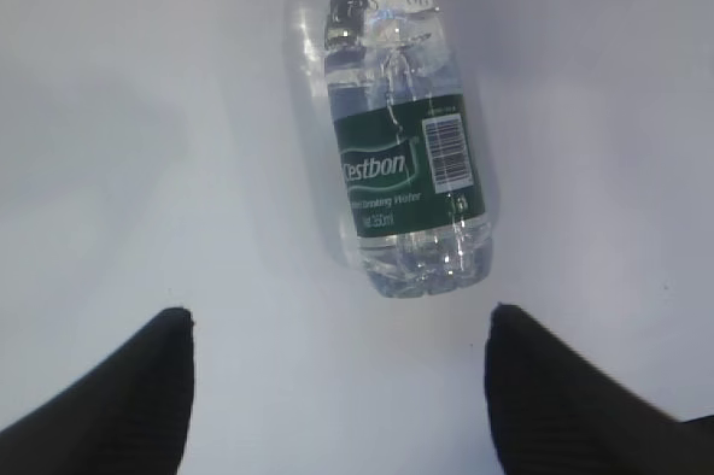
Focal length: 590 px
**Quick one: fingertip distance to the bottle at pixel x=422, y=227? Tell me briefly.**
Looks like 14.3 cm.

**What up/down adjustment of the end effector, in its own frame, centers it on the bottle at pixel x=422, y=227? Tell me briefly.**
You'd move 3.4 cm down.

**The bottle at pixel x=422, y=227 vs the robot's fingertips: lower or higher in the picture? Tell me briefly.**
The bottle at pixel x=422, y=227 is higher in the picture.

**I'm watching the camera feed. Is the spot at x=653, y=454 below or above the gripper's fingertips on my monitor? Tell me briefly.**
In the image, the spot at x=653, y=454 is below the gripper's fingertips.

